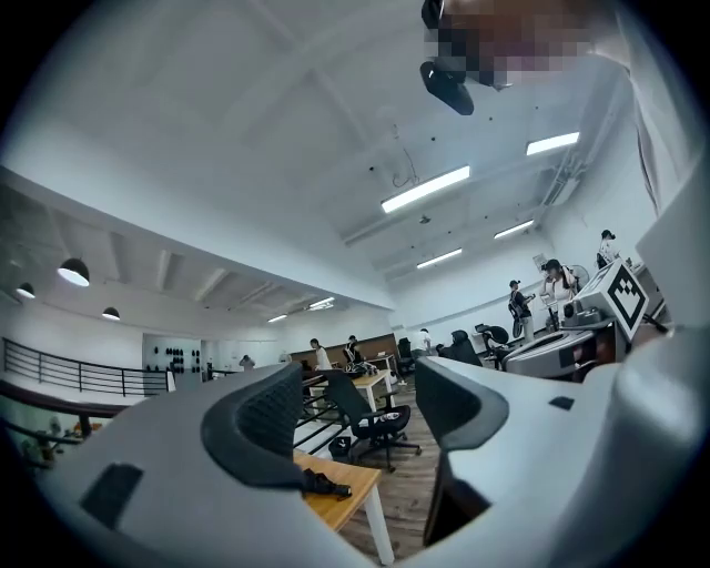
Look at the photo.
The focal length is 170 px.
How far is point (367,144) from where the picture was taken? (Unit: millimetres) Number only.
1965
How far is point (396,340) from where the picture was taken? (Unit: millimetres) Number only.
5518
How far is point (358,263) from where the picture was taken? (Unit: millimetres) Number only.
4039
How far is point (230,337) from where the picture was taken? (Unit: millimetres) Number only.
5272
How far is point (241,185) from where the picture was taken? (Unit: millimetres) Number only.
1566
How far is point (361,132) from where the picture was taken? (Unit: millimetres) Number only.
1797
